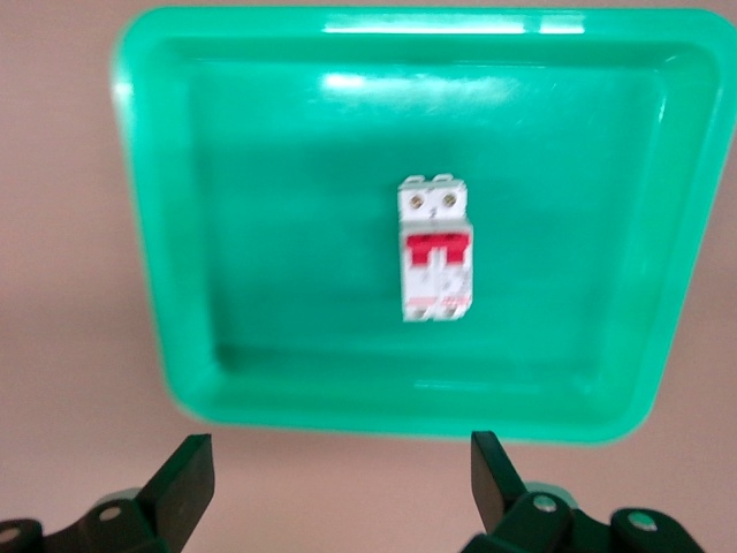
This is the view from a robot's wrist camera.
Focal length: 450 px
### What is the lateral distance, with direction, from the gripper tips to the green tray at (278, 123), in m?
left 0.045 m

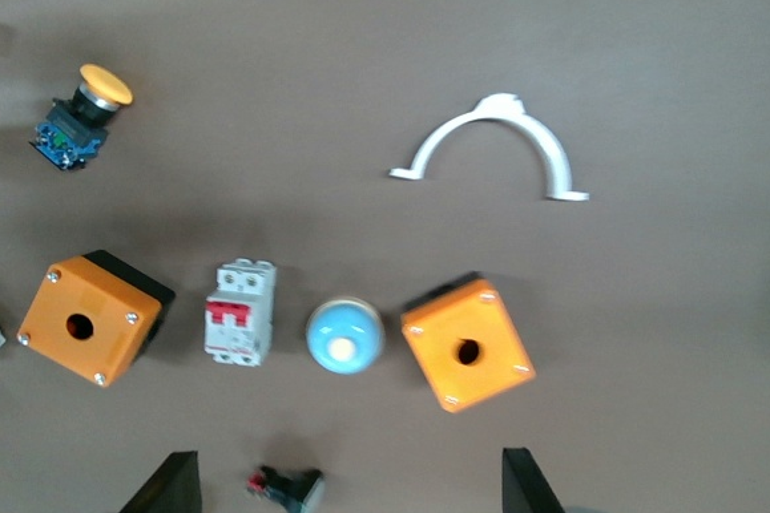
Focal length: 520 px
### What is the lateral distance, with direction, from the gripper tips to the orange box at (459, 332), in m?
right 0.068 m

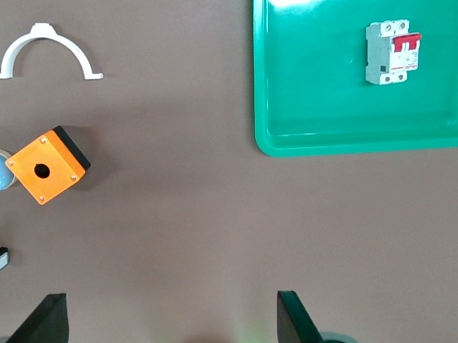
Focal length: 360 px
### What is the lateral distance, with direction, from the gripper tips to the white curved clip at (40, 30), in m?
left 0.195 m

